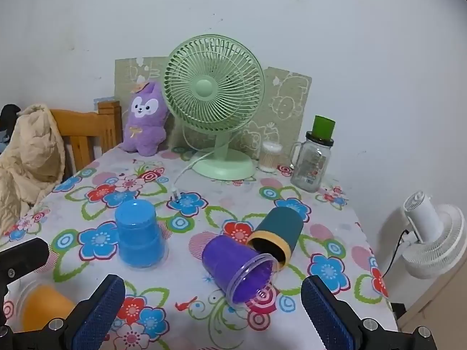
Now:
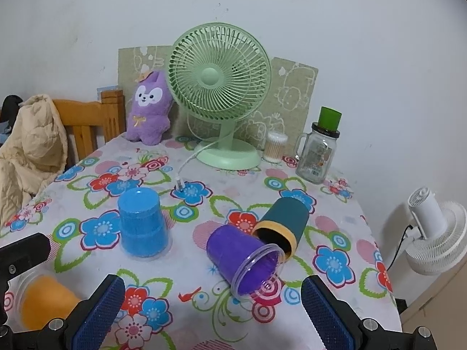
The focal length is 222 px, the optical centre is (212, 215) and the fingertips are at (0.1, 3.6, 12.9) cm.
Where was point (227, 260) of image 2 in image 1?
[222, 269]
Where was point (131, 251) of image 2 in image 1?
[128, 262]
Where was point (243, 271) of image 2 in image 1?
[237, 280]
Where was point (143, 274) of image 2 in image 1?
[140, 284]
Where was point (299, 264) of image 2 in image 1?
[294, 272]
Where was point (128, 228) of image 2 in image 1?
[125, 239]
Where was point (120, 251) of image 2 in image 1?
[118, 261]
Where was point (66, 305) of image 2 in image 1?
[66, 310]
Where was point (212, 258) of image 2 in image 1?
[208, 267]
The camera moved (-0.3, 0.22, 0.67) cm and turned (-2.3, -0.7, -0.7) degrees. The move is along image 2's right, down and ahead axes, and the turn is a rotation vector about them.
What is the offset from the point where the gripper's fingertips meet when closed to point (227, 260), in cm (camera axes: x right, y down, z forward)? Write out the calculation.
Same point in image 1: (222, 269)
Lens distortion: small
Corrected for the turn = (222, 269) rotated by (2.3, 0.7, 0.7) degrees = (224, 260)
Shift in x = 224 - 227 = -3 px, too small to triangulate
Estimated depth ≈ 24.1 cm
Right of the camera = (x - centre x) · depth / focal length = (227 - 212) · 24.1 / 222 = 1.6 cm
Down from the camera = (y - centre y) · depth / focal length = (260 - 215) · 24.1 / 222 = 4.9 cm
From the fingertips = (right, down, depth) - fingertips = (1.6, 4.9, 24.1) - (0.1, 3.6, 12.9) = (1.5, 1.3, 11.2) cm
If I closed now, would that point be between the fingertips? no
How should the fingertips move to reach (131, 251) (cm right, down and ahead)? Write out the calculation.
Same point in image 1: (128, 262)
Lens distortion: small
Corrected for the turn = (128, 262) rotated by (2.3, 0.7, 0.7) degrees = (131, 252)
Shift in y = 252 - 251 = 1 px, too small to triangulate
Estimated depth ≈ 27.8 cm
Right of the camera ≈ -10.8 cm
Down from the camera ≈ 4.9 cm
From the fingertips = (right, down, depth) - fingertips = (-10.8, 4.9, 27.8) - (0.1, 3.6, 12.9) = (-10.9, 1.3, 14.9) cm
If I closed now, would that point be between the fingertips? no
